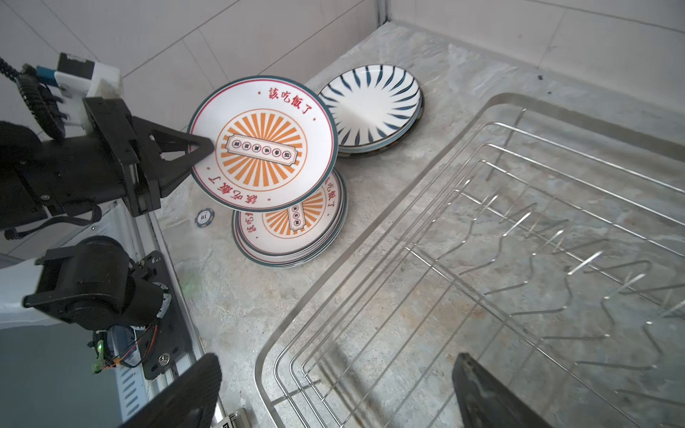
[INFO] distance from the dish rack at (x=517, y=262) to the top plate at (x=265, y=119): 37.2 centimeters
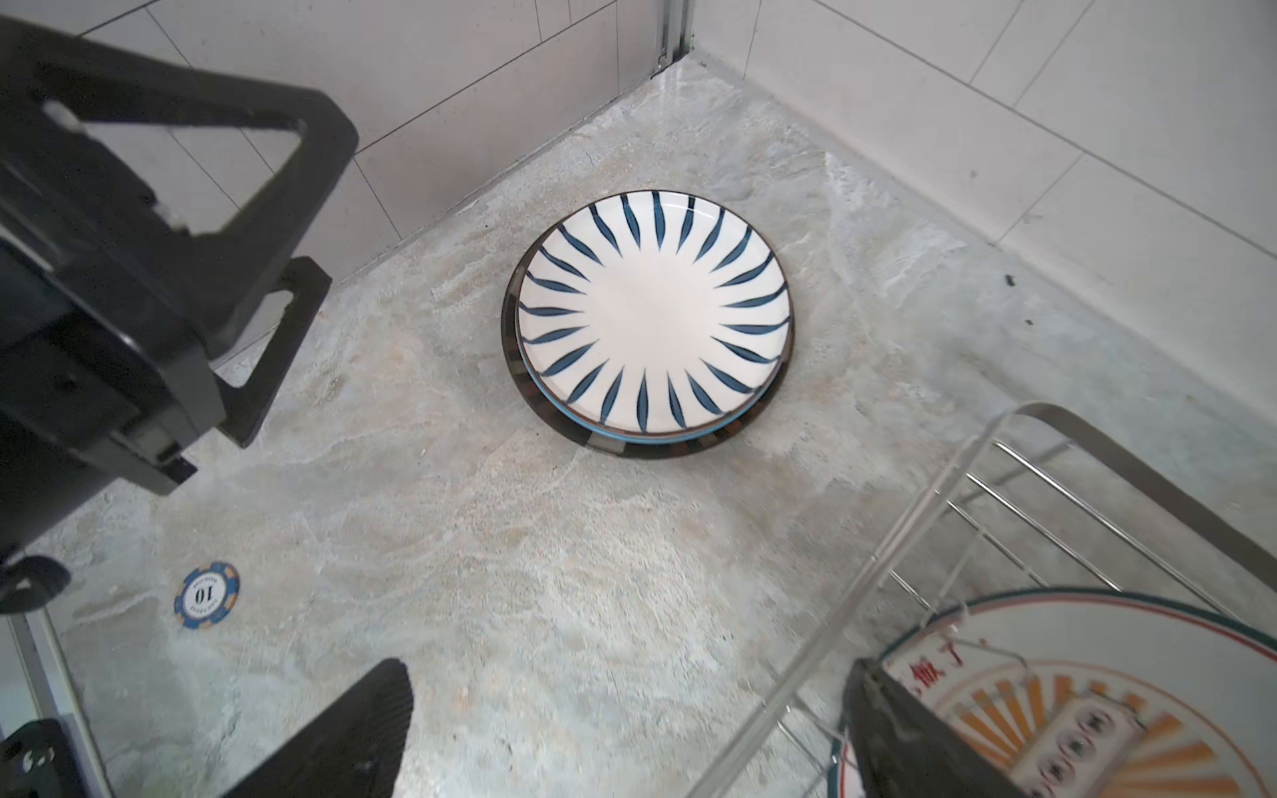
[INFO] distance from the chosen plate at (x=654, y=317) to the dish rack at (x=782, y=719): 26.0 centimeters
